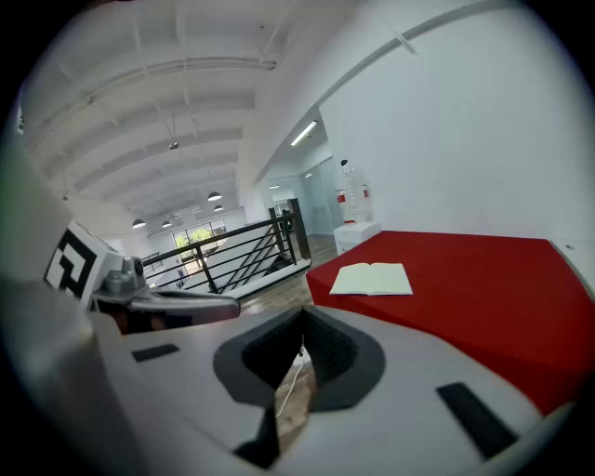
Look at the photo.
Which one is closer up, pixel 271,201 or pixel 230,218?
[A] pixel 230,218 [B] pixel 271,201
[B]
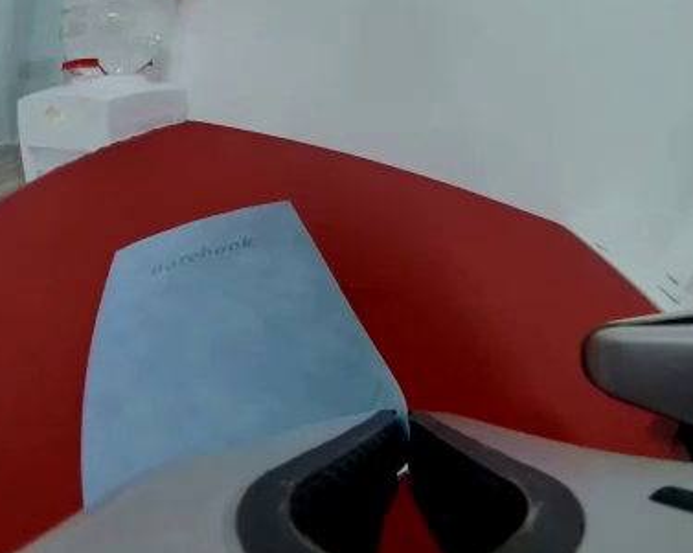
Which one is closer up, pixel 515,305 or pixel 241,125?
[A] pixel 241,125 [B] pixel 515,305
[B]
